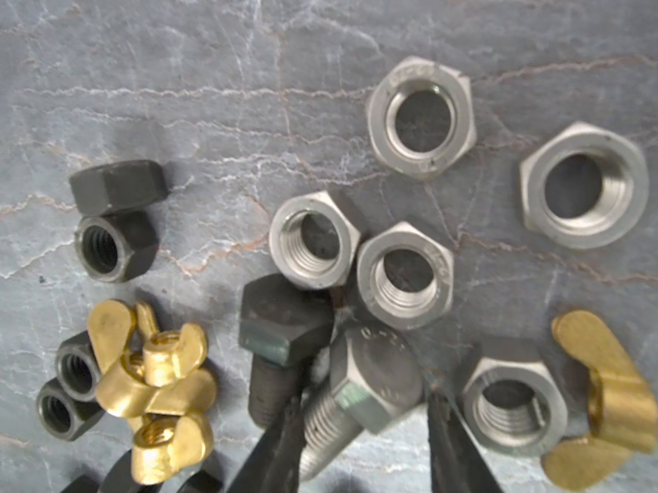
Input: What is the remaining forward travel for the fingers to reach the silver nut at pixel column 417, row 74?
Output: 2.1 centimetres.
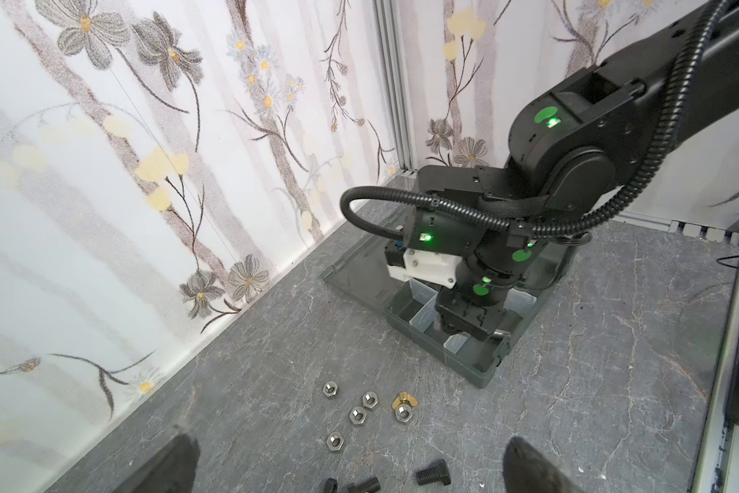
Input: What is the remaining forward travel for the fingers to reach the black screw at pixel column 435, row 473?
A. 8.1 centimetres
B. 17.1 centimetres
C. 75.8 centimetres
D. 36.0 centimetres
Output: B
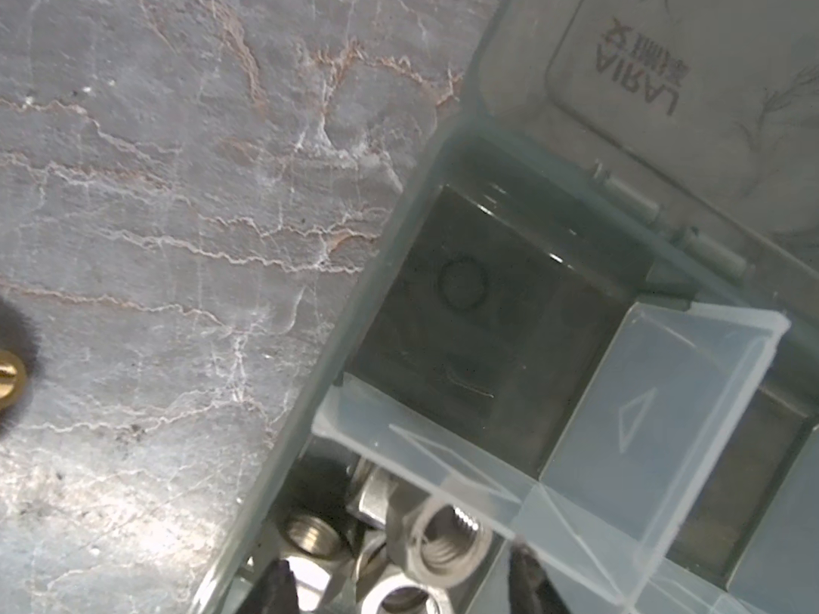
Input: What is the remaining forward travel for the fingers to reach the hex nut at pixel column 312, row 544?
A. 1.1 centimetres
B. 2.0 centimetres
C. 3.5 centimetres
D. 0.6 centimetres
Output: C
